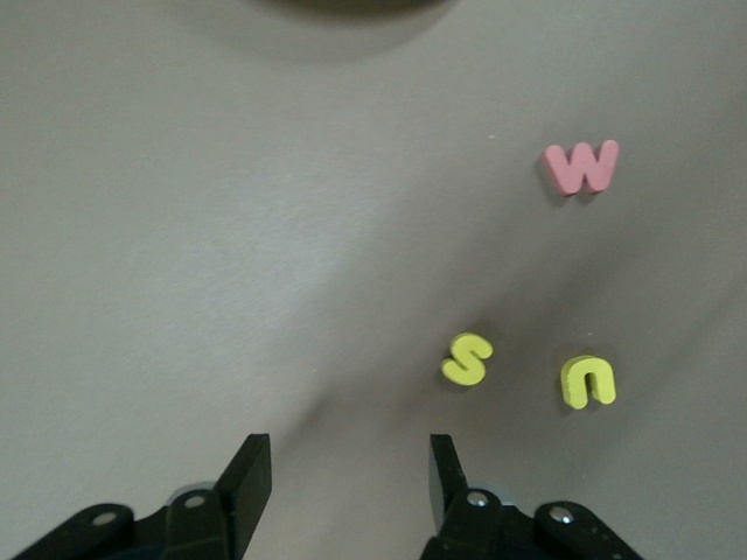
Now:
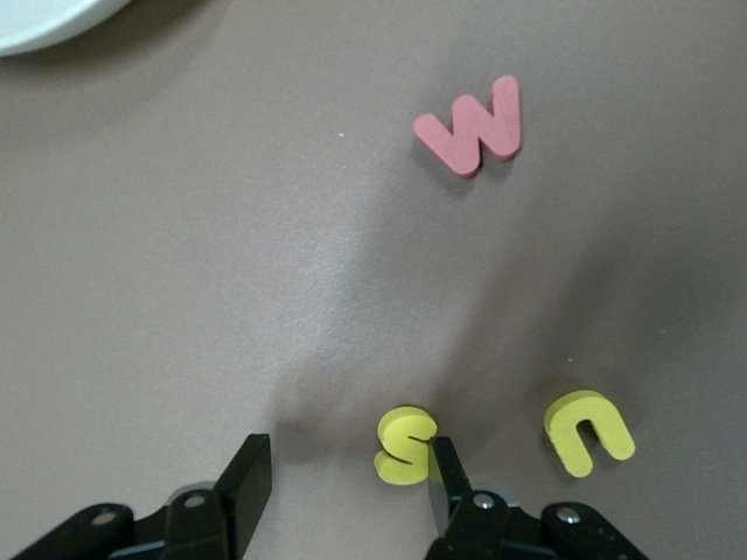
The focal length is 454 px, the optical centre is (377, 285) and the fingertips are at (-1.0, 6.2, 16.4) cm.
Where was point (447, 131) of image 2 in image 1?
[566, 161]
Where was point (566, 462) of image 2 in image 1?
[571, 397]
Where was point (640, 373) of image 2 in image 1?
[631, 350]
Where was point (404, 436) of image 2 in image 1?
[466, 350]
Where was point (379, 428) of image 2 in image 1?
[451, 341]
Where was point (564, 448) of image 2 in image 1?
[573, 387]
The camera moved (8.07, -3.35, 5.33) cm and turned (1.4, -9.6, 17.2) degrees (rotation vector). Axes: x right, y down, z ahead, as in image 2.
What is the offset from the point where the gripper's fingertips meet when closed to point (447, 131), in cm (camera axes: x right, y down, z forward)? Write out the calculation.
In image 1: (566, 161)
Lens distortion: small
Without the rotation = (566, 161) rotated by (-1.4, 9.6, -17.2) degrees = (611, 97)
Disparity in x = 611 − 447 = 164 px
Pixels from centre = 611 − 377 = 234 px
Depth = (focal length × move right − pixels from centre × move ahead) / disparity = (454 × 8.07 − 234 × 5.33) / 164 = (3663.78 − 1247.22) / 164 = 2416.56 / 164 = 14.7 cm
Right of the camera = (x − centre x) × depth / focal length = (447 − 377) × 14.7 / 454 = 2.3 cm
Down from the camera = (y − centre y) × depth / focal length = (131 − 285) × 14.7 / 454 = -5.0 cm
From the fingertips = (right, down, depth) − fingertips = (2.3, -5.0, 14.7) − (-1.0, 6.2, 16.4) = (3.3, -11.2, -1.7) cm
Would closing now pinch that exact spot? no
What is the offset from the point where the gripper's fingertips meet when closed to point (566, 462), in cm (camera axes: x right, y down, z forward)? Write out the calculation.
In image 1: (571, 397)
Lens distortion: small
Without the rotation = (571, 397) rotated by (-1.4, 9.6, -17.2) degrees = (699, 339)
Disparity in x = 699 − 566 = 133 px
Pixels from centre = 699 − 377 = 322 px
Depth = (focal length × move right − pixels from centre × move ahead) / disparity = (454 × 8.07 − 322 × 5.33) / 133 = (3663.78 − 1716.26) / 133 = 1947.52 / 133 = 14.6 cm
Right of the camera ≈ 6.2 cm
Down from the camera ≈ 5.8 cm
From the fingertips = (right, down, depth) − fingertips = (6.2, 5.8, 14.6) − (-1.0, 6.2, 16.4) = (7.2, -0.4, -1.8) cm
Would closing now pinch that exact spot? no
